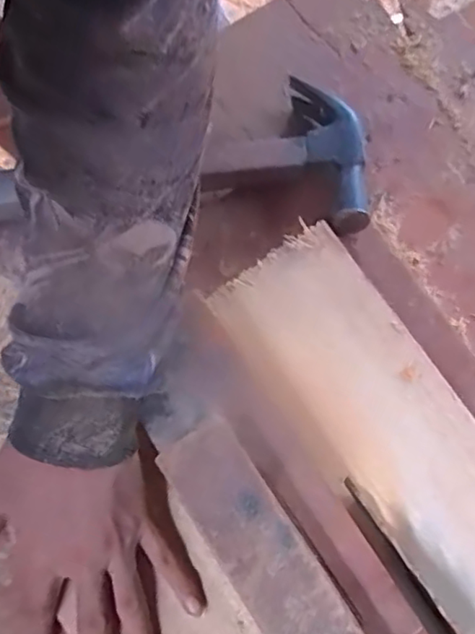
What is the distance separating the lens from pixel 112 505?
0.361m

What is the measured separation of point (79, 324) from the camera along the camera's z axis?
0.308m

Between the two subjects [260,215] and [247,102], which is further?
[247,102]

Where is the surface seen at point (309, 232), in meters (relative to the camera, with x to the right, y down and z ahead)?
(0.058, -0.057, 0.447)

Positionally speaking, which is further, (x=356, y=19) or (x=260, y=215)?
(x=356, y=19)

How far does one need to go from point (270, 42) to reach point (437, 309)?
28.6cm

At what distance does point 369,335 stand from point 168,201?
18.8 cm

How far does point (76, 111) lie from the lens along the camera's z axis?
0.252 m

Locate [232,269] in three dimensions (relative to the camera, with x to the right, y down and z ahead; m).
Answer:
(0.001, -0.030, 0.473)

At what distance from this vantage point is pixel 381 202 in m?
0.473

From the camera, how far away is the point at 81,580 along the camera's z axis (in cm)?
35.0

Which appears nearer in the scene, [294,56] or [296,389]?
[296,389]

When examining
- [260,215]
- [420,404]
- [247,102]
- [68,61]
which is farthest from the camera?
[247,102]

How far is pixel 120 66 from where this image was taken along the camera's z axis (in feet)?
0.795

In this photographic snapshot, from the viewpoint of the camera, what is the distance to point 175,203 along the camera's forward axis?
28.8 cm

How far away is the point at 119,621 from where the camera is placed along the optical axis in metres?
0.341

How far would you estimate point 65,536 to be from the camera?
35.4cm

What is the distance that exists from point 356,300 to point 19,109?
236 millimetres

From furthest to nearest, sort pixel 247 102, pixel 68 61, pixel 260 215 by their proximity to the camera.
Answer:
1. pixel 247 102
2. pixel 260 215
3. pixel 68 61

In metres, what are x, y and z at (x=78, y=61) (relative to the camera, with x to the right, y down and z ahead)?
(-0.051, -0.082, 0.237)

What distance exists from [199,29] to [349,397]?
0.233m

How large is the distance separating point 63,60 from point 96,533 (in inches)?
9.89

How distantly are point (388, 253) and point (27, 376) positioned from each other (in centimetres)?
27.9
